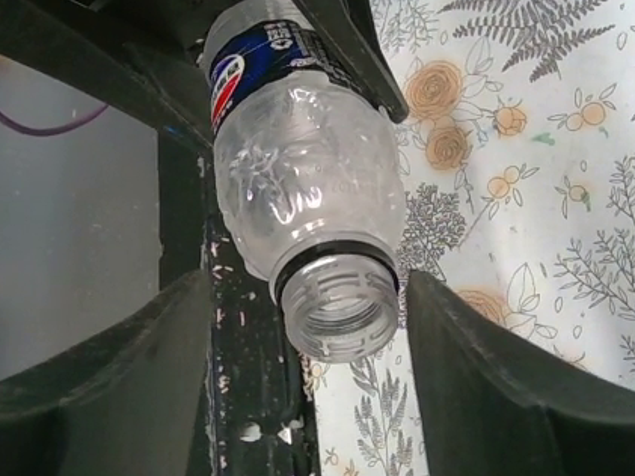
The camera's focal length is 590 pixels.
The vector from the surface at (371, 24) to the surface at (267, 183) has a length of 3.4 inches.
The extra depth of the surface at (70, 344) over the surface at (371, 24) is 13.2 inches.
Between the surface at (70, 344) and the surface at (279, 324), the distance is 9.6 inches.
Of the surface at (171, 79) and the surface at (475, 463), the one farther from the camera is the surface at (171, 79).
